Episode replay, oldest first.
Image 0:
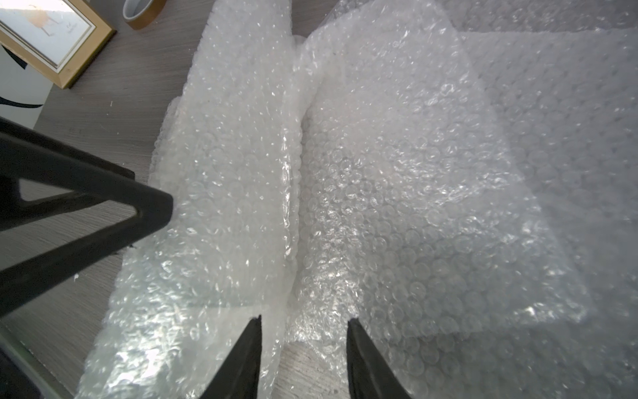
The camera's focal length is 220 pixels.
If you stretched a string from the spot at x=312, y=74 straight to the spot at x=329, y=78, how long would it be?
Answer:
1.5 cm
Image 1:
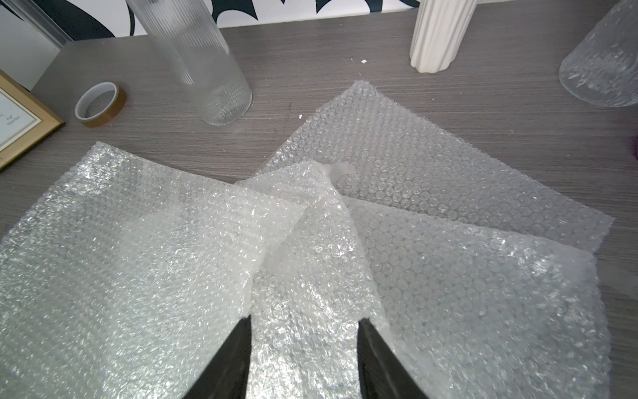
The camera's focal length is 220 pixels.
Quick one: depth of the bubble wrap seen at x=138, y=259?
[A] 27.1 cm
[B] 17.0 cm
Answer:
A
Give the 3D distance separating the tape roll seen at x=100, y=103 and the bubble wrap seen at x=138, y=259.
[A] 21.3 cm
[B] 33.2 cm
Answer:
B
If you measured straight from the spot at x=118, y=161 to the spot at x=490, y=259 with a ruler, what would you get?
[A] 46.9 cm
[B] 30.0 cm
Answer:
A
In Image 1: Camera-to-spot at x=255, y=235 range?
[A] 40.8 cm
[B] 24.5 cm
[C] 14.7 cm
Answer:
B
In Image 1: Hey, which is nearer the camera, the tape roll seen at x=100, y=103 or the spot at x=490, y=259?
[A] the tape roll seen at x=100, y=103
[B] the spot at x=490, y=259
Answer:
B
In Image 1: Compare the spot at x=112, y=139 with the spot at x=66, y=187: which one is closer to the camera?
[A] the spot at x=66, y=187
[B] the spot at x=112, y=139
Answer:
A
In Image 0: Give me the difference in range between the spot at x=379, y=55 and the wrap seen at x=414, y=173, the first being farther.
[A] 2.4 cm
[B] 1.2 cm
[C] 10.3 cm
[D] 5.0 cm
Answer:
A
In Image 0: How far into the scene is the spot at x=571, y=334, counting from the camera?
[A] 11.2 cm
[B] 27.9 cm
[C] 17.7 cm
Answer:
A
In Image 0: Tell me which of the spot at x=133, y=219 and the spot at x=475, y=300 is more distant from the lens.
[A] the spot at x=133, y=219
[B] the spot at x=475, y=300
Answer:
B
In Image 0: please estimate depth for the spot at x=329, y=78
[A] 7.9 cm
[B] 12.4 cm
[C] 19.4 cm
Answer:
C
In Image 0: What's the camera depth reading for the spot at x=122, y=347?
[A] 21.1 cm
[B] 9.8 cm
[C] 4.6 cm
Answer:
B
